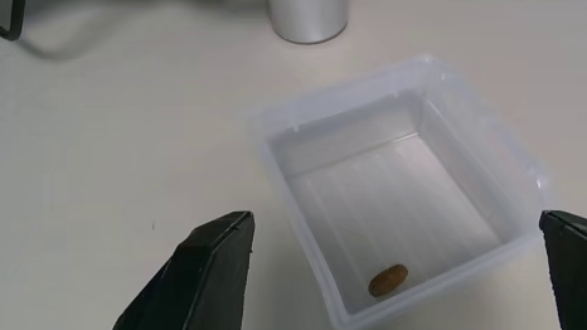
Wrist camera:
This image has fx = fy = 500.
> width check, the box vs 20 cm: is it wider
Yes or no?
no
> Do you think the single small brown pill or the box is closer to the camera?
the single small brown pill
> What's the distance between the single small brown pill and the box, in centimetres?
5.9 cm
